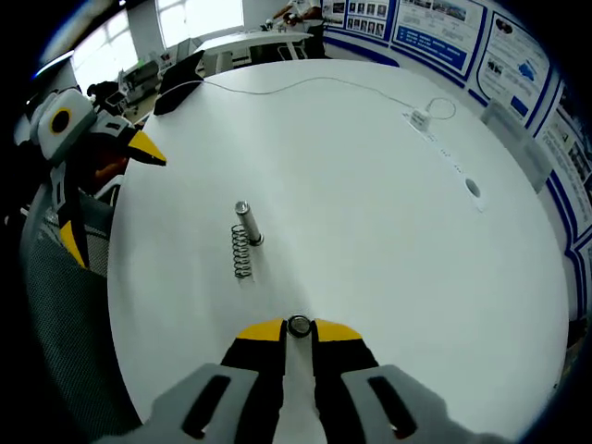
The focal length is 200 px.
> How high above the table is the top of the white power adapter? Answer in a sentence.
Its top is 3.9 centimeters up.
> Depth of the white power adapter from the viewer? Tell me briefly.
28.2 centimeters.
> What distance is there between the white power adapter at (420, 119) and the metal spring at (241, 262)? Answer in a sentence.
My estimate is 39.3 centimeters.
